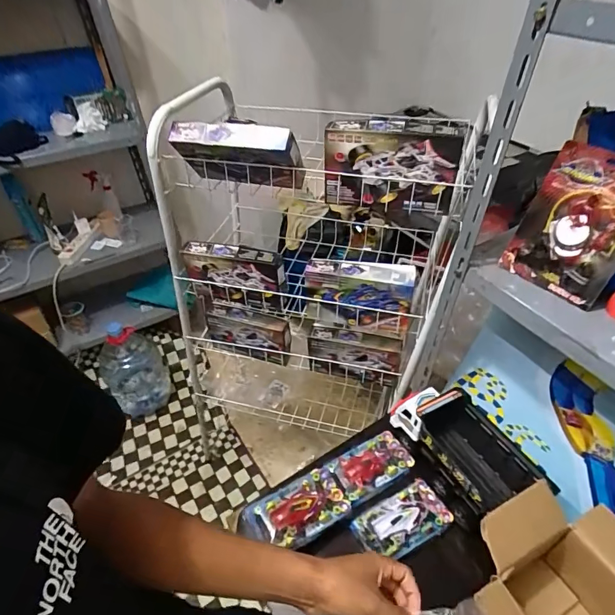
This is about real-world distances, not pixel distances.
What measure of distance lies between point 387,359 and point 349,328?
11.8cm

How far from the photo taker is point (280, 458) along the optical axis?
5.673 ft

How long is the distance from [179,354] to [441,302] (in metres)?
1.658

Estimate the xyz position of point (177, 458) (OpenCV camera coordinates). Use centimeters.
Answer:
(-53.9, 63.0, 172.4)

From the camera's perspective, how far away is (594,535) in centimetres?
67.5

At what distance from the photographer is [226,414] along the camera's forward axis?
1.856 metres

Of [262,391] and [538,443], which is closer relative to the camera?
[538,443]

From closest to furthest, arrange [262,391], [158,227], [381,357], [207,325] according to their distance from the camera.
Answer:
1. [381,357]
2. [207,325]
3. [262,391]
4. [158,227]

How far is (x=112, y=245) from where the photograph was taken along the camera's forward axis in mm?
1788

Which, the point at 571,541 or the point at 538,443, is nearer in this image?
the point at 571,541

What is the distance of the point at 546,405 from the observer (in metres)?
0.848

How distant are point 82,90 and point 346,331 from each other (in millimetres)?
1414

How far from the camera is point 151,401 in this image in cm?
191.9

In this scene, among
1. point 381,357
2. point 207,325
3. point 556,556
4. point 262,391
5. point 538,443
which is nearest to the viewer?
point 556,556

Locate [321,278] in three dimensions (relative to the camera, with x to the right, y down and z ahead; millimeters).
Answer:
(31, -63, 893)

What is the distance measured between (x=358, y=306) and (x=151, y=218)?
126.3 cm

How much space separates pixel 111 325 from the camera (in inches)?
65.46

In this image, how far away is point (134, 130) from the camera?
5.480 feet

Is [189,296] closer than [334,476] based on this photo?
No

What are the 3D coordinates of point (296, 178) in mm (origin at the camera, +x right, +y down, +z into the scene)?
(-21, -255, 821)

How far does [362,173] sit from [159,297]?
5.010 feet

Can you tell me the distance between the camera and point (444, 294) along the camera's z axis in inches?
30.69

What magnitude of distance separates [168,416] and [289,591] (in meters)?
1.558
